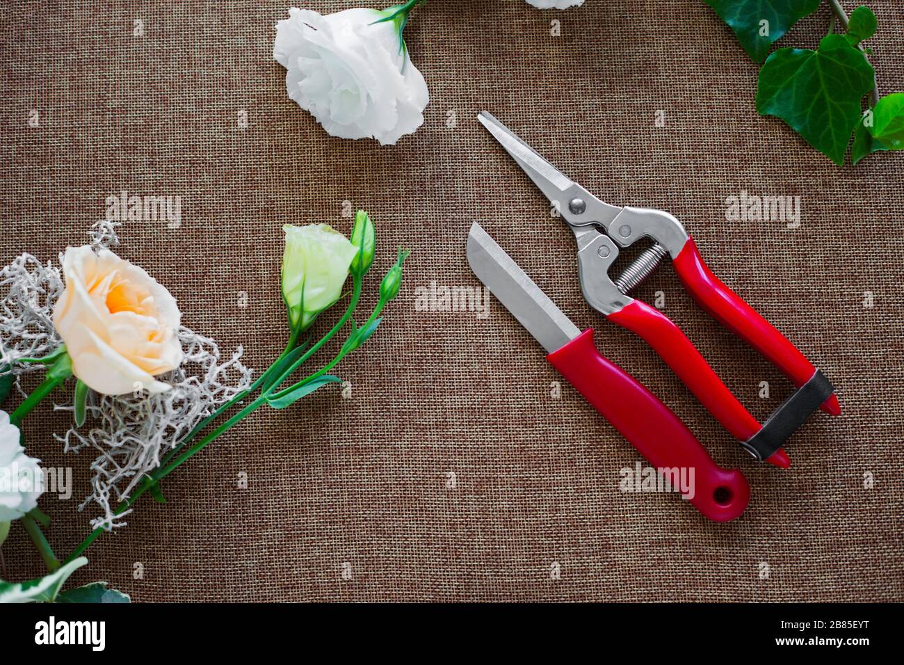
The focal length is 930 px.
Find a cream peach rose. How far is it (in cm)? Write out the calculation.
Pixel: (117, 322)
Endpoints: (75, 248), (153, 391)
Span in pixels = √((153 − 75)² + (391 − 248)²) = 163 px
Physical span ≈ 5.7 cm
Distance from the camera = focal length × physical span ÷ span in pixels = 930 × 5.7 ÷ 163 = 32.5 cm
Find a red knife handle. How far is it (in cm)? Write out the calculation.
Pixel: (651, 428)
Endpoints: (562, 346), (743, 511)
Span in pixels = √((743 − 562)² + (511 − 346)²) = 245 px
Physical span ≈ 10.3 cm
Distance from the camera = focal length × physical span ÷ span in pixels = 930 × 10.3 ÷ 245 = 39.1 cm
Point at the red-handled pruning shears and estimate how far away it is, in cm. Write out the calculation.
Pixel: (656, 325)
Endpoints: (480, 114), (797, 426)
Span in pixels = √((797 − 480)² + (426 − 114)²) = 445 px
Physical span ≈ 18.7 cm
Distance from the camera = focal length × physical span ÷ span in pixels = 930 × 18.7 ÷ 445 = 39.1 cm
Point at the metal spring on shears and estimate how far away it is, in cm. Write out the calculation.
Pixel: (640, 268)
Endpoints: (618, 289), (663, 247)
Span in pixels = √((663 − 618)² + (289 − 247)²) = 62 px
Physical span ≈ 2.6 cm
Distance from the camera = focal length × physical span ÷ span in pixels = 930 × 2.6 ÷ 62 = 39.0 cm
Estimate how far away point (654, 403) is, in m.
0.39
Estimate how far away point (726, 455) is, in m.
0.40
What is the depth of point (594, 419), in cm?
40.1
